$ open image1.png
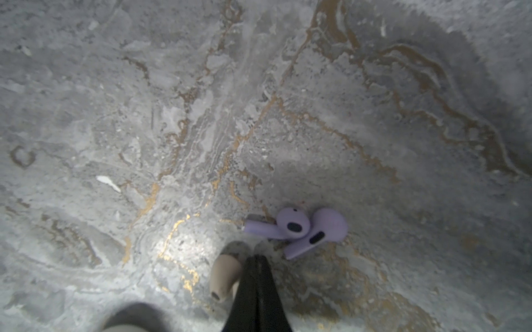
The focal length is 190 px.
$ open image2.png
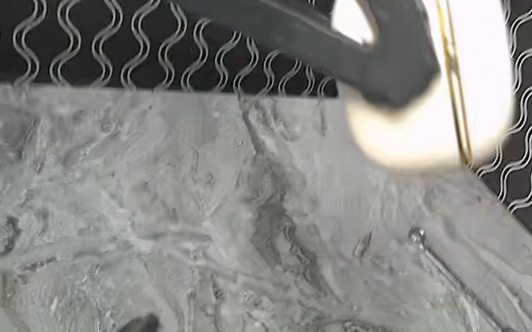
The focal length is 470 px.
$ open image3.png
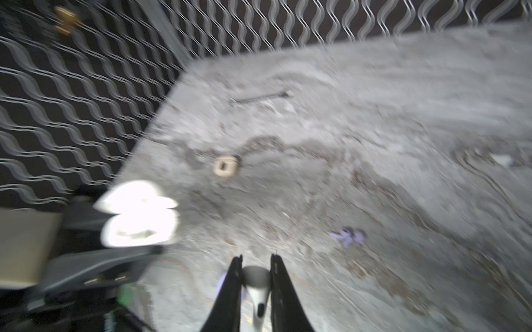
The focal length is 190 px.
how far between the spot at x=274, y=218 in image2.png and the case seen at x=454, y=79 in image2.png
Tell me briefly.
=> Roughly 454 mm in a straight line.
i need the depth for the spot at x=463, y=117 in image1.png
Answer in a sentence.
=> It's about 90 mm away.
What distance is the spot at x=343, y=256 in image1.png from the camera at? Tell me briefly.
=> Estimated at 95 mm.
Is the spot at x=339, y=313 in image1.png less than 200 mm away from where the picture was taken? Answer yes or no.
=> Yes
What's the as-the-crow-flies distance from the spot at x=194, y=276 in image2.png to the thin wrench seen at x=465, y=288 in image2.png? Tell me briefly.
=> Straight line: 304 mm.
